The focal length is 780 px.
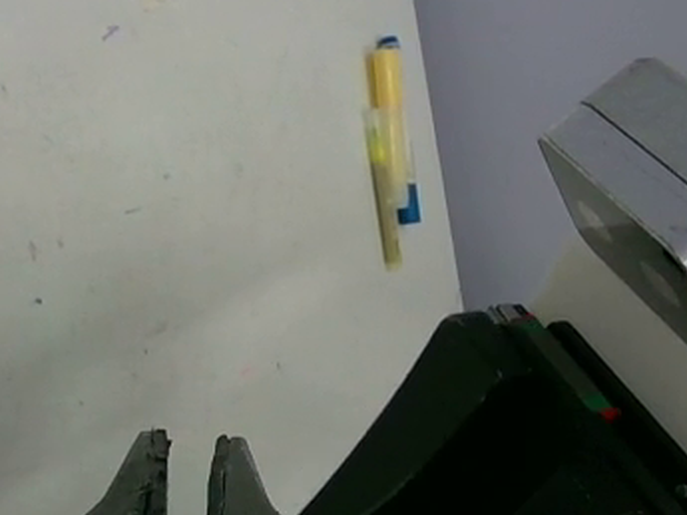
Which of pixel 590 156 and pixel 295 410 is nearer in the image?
pixel 590 156

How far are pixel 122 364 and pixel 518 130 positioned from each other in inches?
18.89

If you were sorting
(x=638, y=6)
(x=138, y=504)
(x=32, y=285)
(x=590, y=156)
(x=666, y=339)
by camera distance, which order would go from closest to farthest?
1. (x=138, y=504)
2. (x=590, y=156)
3. (x=666, y=339)
4. (x=32, y=285)
5. (x=638, y=6)

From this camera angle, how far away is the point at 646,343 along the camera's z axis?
160 mm

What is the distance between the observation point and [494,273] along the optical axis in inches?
29.79

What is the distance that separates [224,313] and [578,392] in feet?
0.910

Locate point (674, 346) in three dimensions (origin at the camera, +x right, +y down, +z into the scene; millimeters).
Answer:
(62, 17, 154)

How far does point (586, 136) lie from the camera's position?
13.5 cm

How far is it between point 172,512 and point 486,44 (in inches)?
26.32

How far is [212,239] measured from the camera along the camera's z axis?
16.17 inches

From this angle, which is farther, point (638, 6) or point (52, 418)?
point (638, 6)

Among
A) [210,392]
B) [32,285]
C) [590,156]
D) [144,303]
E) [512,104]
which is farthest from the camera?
[512,104]

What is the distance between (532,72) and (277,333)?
37.5 cm

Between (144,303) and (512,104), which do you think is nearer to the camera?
(144,303)

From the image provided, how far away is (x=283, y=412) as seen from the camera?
1.490 ft

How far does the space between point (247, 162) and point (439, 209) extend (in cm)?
28.5

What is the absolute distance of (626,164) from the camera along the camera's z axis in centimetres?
12.9

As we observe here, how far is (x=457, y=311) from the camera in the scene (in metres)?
0.714

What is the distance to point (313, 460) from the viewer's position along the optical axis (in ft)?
1.572

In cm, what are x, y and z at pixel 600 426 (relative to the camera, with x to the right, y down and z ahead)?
(4.9, 3.3, 15.4)

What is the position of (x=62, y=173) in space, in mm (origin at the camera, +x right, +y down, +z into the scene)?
(-120, -36, 323)

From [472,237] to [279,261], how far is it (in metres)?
0.333

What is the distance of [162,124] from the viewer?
0.383 meters
